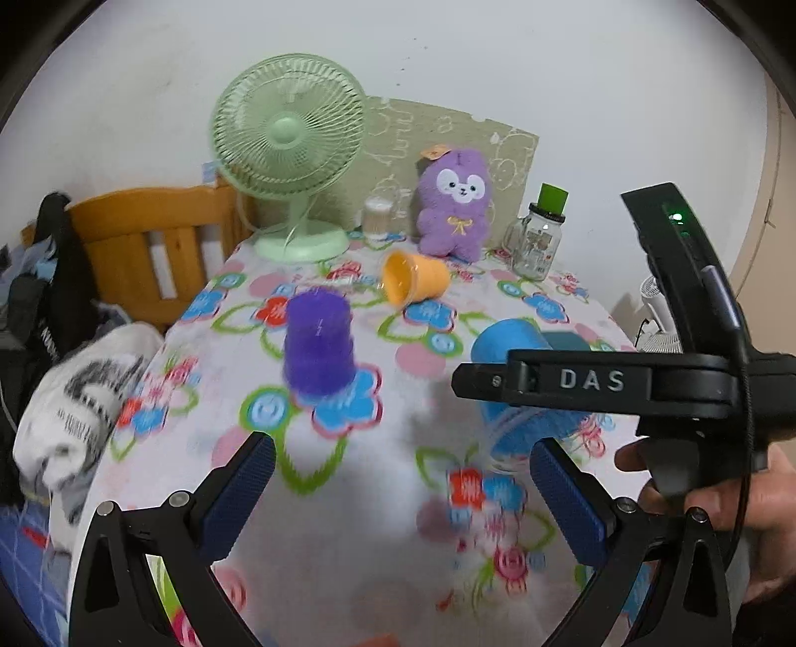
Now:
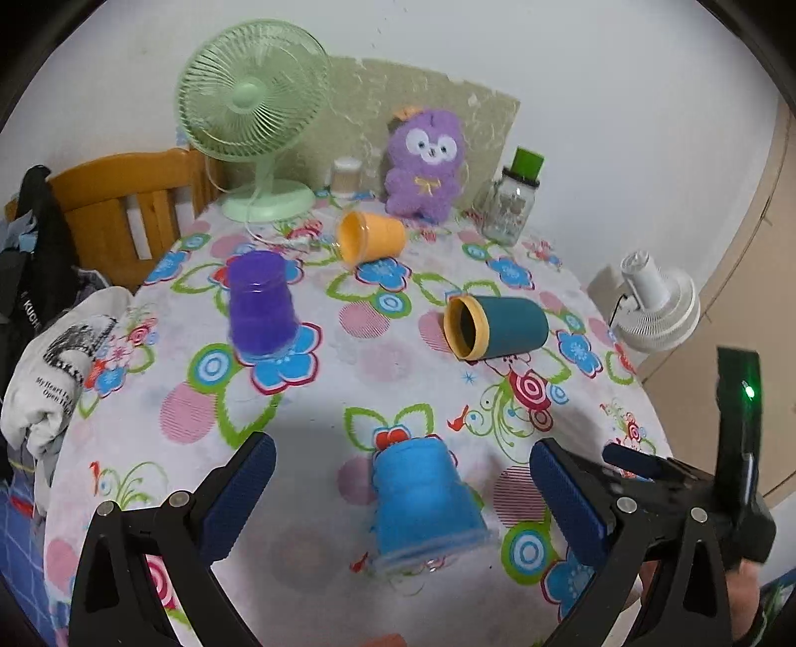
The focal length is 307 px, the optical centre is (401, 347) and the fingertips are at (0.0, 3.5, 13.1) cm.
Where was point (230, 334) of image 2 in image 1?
[285, 375]
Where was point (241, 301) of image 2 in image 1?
[299, 341]
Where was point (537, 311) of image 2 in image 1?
[575, 343]
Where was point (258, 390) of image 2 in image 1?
[321, 433]
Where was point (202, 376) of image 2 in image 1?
[256, 418]
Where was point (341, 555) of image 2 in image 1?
[427, 596]
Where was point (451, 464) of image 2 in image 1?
[523, 499]
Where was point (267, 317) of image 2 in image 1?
[329, 358]
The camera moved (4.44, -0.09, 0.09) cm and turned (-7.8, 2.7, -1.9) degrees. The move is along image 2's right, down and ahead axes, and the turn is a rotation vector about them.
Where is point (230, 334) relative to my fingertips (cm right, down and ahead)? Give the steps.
Same point in image 1: (285, 375)
Lens distortion: too large to triangulate
Depth by eye ≈ 27.2 cm
Right of the camera ≈ -17.1 cm
Down from the camera ≈ -1.2 cm
Offset = (right, down, depth) - fingertips = (-17.1, -1.2, 27.2) - (0.0, 3.5, 13.1) = (-17.1, -4.7, 14.1) cm
If I closed now, would that point be between the fingertips? no
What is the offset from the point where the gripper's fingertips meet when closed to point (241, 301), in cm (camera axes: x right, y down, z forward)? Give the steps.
Same point in image 1: (299, 341)
Lens distortion: too large to triangulate
Depth by eye ≈ 22.2 cm
Right of the camera ≈ -13.0 cm
Down from the camera ≈ -3.7 cm
Offset = (right, down, depth) - fingertips = (-13.0, -3.7, 22.2) - (0.0, 3.5, 13.1) = (-13.0, -7.2, 9.1) cm
If I closed now, would that point be between the fingertips? no
